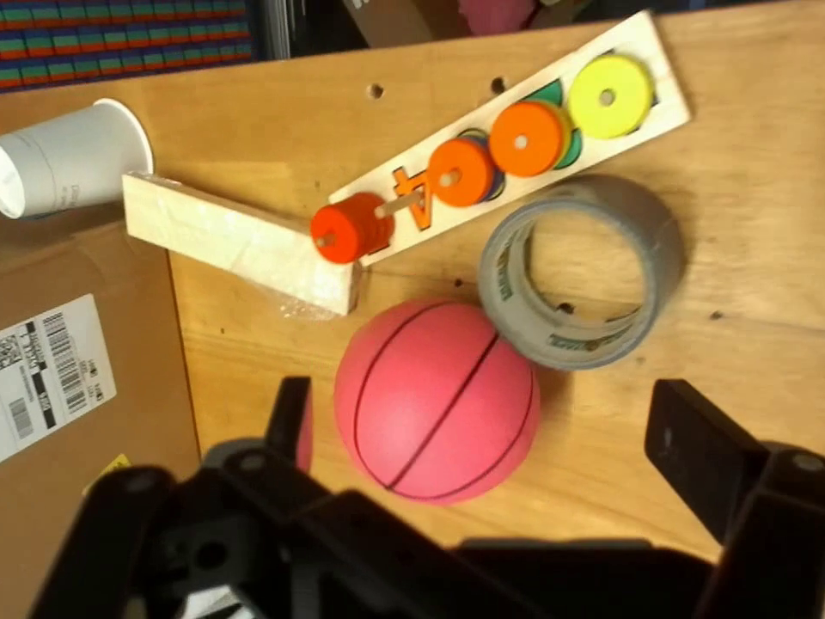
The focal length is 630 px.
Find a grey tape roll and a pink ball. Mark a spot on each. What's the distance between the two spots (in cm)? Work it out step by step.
Grey tape roll: pixel (569, 342), depth ≈ 34.0 cm
Pink ball: pixel (435, 383), depth ≈ 33.3 cm
Gap in the image plane ≈ 7.6 cm
Depth gap = 34.0 − 33.3 = 0.7 cm
Distance = √(gap in the image plane² + depth gap²) = √(7.6² + 0.7²) = 7.6 cm
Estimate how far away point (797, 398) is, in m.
0.32
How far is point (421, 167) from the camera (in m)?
0.38
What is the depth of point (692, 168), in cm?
30.3
